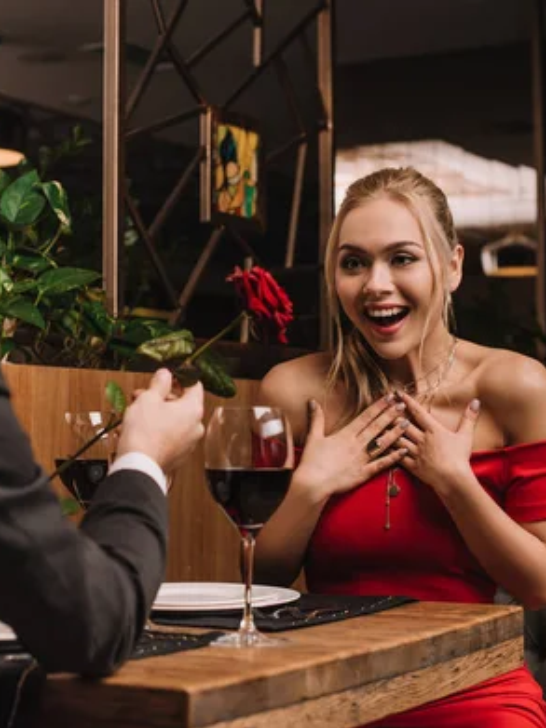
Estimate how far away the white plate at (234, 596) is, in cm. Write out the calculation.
Opposite edges: (156, 596), (299, 596)
Physical span ~ 17.1 cm
Span in the image = 299 - 156 = 143 px
Focal length ~ 1350 px
Depth = focal length * physical span / span in the image = 1350 * 17.1 / 143 = 161.4 cm
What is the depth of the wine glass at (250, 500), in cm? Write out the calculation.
Opposite edges: (245, 407), (245, 647)
Physical span ~ 25.7 cm
Span in the image = 647 - 407 = 240 px
Depth = focal length * physical span / span in the image = 1350 * 25.7 / 240 = 144.6 cm
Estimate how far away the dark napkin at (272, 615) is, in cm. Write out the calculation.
Opposite edges: (170, 625), (408, 597)
Physical span ~ 27.1 cm
Span in the image = sqrt((408 - 170)**2 + (625 - 597)**2) = 240 px
Depth = focal length * physical span / span in the image = 1350 * 27.1 / 240 = 152.4 cm
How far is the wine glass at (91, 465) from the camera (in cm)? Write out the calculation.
Opposite edges: (99, 410), (80, 506)
Physical span ~ 11.9 cm
Span in the image = sqrt((99 - 80)**2 + (506 - 410)**2) = 98 px
Depth = focal length * physical span / span in the image = 1350 * 11.9 / 98 = 163.9 cm
